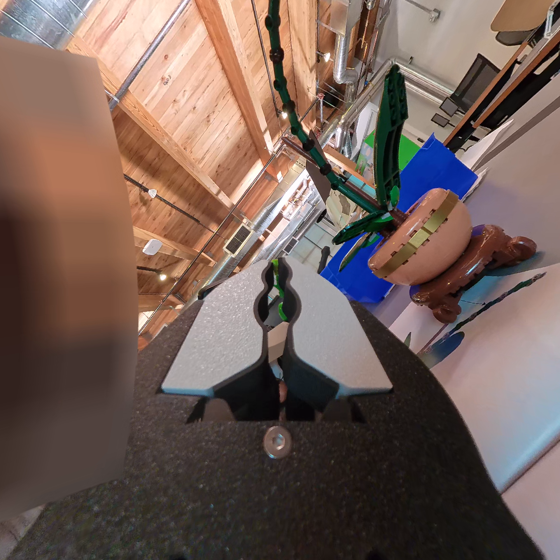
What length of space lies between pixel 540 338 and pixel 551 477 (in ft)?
0.180

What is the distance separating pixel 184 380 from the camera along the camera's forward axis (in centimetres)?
6.5

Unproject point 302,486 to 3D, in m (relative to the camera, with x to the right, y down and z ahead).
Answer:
(0.004, 0.038, 0.043)

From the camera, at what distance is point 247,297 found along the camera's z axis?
0.314 feet

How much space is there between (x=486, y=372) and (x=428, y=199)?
113 millimetres

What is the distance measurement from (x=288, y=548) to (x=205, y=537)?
0.044ft

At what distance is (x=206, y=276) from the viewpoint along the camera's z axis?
4900 mm

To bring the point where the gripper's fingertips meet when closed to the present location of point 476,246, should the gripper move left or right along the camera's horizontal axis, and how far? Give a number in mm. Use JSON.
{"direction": "right", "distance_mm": 134}

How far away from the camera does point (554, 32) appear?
113.6 centimetres

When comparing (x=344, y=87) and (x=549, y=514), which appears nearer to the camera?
(x=549, y=514)

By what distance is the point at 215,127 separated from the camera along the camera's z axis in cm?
342.8

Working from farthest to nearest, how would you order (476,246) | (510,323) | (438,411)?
(476,246) > (510,323) > (438,411)

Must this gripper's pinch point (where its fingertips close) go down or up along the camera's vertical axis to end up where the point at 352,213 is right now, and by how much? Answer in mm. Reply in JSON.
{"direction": "up", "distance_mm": 279}

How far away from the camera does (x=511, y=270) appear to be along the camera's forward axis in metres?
0.153

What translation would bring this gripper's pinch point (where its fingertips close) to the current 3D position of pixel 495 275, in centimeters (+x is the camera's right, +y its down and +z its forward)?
(15.1, 0.7, 1.9)

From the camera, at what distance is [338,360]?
0.232ft

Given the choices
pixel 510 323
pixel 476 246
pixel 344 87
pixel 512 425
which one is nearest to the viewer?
pixel 512 425

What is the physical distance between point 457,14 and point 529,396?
588.0cm

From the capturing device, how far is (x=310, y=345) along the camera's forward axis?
75mm

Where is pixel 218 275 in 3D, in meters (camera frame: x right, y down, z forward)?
(-1.309, -0.089, 4.963)

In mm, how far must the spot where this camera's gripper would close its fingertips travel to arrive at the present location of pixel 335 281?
439

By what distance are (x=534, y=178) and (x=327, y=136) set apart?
18.135ft

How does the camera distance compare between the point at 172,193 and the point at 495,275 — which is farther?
the point at 172,193

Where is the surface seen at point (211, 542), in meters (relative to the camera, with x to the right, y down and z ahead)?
(-0.011, 0.042, 0.038)

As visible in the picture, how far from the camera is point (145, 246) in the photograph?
3.220 metres

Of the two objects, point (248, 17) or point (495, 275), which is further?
point (248, 17)

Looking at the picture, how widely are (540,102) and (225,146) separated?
415.0 cm
